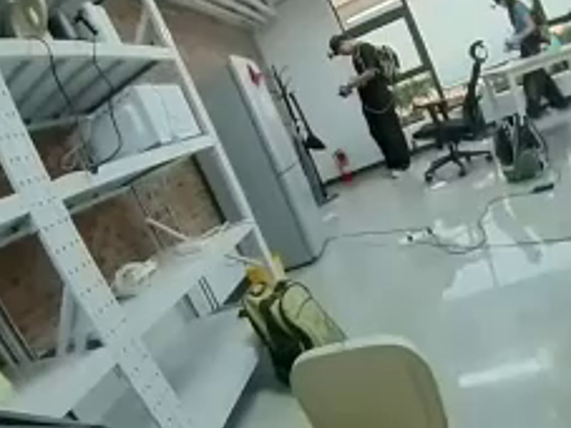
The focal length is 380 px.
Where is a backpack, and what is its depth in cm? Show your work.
Pixel: (288, 318)
Opposite edges: (262, 339), (316, 298)
Apparent size = √((316 − 262)² + (339 − 298)²) = 68 px
True size ≈ 26.4 cm
Depth = focal length × true size / apparent size = 380 × 26.4 / 68 = 147.5 cm
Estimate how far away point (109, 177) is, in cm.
104.9
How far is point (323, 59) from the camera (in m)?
4.622
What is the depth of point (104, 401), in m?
1.496
